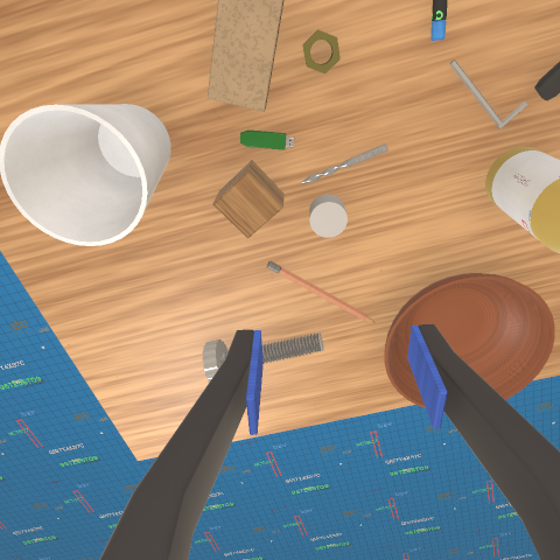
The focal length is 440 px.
Distance from the claw tips to the cylinder is estimated at 24.0 cm.
Relative to where the gripper currently aims, the box seen at column 244, row 51 lies 4.7 cm to the left and 8.4 cm up.
The horizontal and vertical correction to target the cup is 17.5 cm to the left and 0.4 cm up.
To line the gripper up with the nut in its own frame, it must move 8.4 cm up.
To line the gripper up with the plug seen at column 266, row 140 in its own frame, it must move 1.9 cm up.
Using the gripper's own axes, the move from the fingertips to the drill bit is 3.3 cm to the right, 0.0 cm up and 25.2 cm forward.
